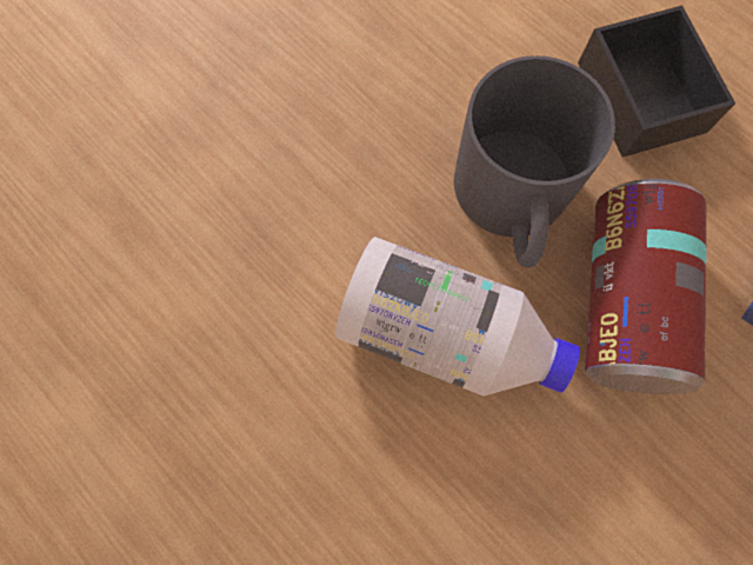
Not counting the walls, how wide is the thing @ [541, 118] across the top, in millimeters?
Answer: Approximately 81 mm.
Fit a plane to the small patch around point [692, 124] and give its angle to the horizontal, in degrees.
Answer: Approximately 90°.
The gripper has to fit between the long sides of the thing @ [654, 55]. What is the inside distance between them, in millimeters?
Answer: Approximately 62 mm.
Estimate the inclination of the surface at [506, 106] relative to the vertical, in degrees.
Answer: Approximately 1°.
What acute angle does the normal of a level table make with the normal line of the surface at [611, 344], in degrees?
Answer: Approximately 54°.
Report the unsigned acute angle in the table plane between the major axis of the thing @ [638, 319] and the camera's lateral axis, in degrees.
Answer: Approximately 81°.
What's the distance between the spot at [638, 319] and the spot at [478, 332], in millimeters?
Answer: Approximately 92 mm.
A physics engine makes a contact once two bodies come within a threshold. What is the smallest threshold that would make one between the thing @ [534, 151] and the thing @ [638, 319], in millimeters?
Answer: Approximately 13 mm.
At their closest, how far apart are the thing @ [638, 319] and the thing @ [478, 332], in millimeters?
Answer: Approximately 8 mm.
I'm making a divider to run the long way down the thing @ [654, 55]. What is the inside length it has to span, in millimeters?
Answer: Approximately 78 mm.
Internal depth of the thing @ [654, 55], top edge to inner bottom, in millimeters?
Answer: Approximately 36 mm.
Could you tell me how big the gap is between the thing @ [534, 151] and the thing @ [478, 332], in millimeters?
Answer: Approximately 16 mm.
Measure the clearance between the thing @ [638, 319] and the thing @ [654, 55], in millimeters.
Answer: Approximately 48 mm.
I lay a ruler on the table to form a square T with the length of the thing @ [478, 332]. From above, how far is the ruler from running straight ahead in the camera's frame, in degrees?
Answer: Approximately 22°.
